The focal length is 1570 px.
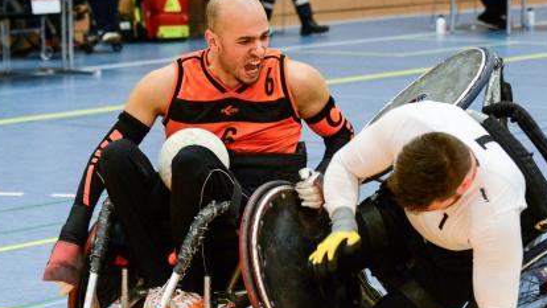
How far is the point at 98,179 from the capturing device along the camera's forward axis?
534 centimetres

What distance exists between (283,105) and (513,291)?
1.20m

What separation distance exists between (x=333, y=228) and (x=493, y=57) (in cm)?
107

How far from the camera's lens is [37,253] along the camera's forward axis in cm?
736

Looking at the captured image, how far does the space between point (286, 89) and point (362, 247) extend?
714 mm

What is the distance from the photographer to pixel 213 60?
554cm

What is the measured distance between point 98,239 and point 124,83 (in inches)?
385

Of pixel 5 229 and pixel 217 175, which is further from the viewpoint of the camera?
pixel 5 229

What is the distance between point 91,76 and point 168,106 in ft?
33.7

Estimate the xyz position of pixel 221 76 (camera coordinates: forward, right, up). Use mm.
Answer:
(5555, -184, 274)

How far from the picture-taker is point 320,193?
17.3 feet

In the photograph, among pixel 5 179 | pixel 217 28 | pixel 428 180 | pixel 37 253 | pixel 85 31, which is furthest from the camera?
pixel 85 31

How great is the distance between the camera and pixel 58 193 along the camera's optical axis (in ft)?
29.6

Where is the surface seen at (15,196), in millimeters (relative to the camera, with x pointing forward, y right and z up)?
(8966, -1463, -240)

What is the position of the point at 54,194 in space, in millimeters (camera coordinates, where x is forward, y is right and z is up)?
(8976, -1241, -233)

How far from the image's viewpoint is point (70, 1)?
1592cm

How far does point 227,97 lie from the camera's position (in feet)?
18.2

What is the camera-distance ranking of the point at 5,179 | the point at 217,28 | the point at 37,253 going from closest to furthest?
the point at 217,28
the point at 37,253
the point at 5,179

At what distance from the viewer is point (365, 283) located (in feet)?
18.6

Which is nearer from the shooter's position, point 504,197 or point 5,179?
point 504,197

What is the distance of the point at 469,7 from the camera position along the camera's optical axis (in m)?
24.9

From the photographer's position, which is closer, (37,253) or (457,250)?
(457,250)

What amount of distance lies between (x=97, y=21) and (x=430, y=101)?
13.5m
